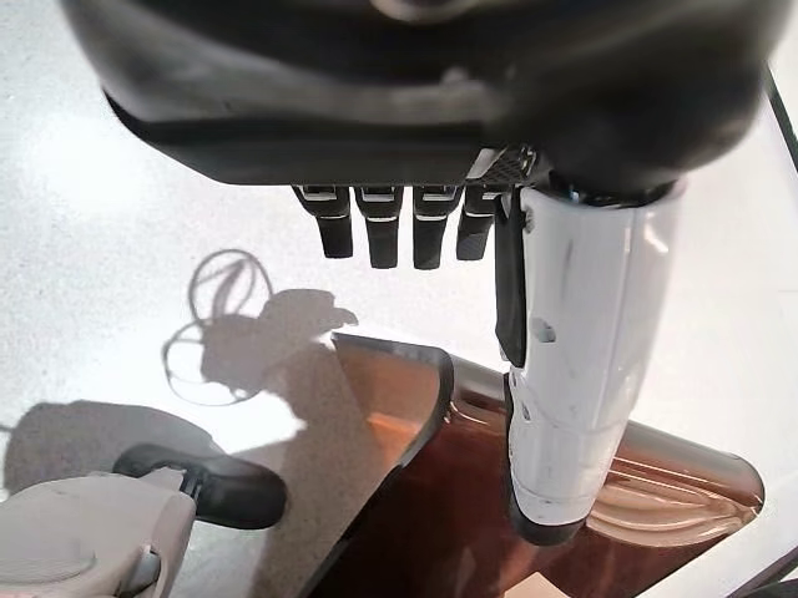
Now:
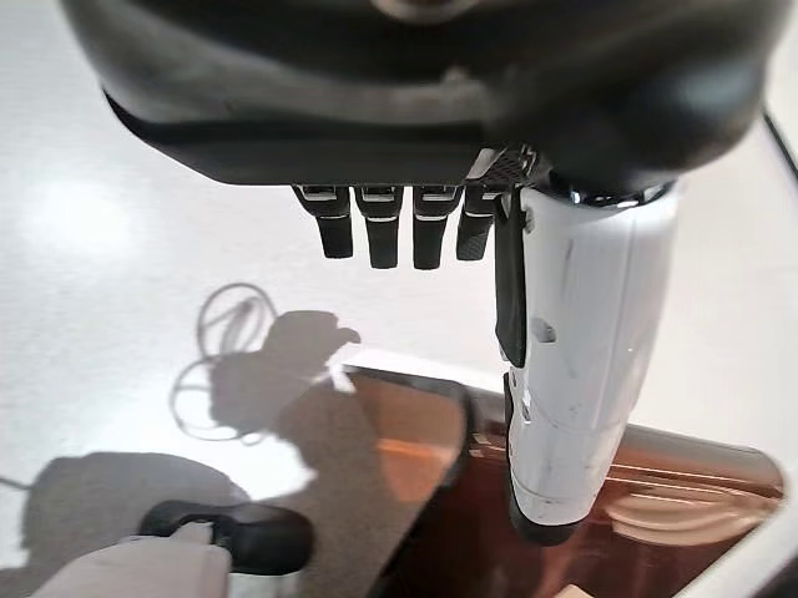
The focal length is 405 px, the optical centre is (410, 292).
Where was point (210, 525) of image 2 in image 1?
[183, 472]
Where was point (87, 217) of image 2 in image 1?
[88, 157]
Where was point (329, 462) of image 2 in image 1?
[309, 427]
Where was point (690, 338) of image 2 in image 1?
[684, 344]
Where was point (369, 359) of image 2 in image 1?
[359, 330]
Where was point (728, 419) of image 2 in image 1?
[713, 428]
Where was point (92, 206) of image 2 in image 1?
[94, 146]
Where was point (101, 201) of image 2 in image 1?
[103, 142]
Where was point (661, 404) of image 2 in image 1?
[647, 406]
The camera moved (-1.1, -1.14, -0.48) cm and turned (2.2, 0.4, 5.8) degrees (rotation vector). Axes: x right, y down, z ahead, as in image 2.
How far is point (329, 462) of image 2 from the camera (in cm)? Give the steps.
Match in image 1: (309, 427)
Lens distortion: small
Corrected for the turn = (309, 427) rotated by (-2.2, -0.4, -5.8) degrees = (320, 455)
Parallax in x = 320 - 329 = -9 px, too small to triangulate
Estimated depth ≈ 49.9 cm
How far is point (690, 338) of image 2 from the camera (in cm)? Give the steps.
Match in image 1: (684, 344)
Lens distortion: small
Corrected for the turn = (684, 344) rotated by (-2.2, -0.4, -5.8) degrees = (686, 332)
Parallax in y = 332 - 338 = -6 px, too small to triangulate
Estimated depth ≈ 80.8 cm
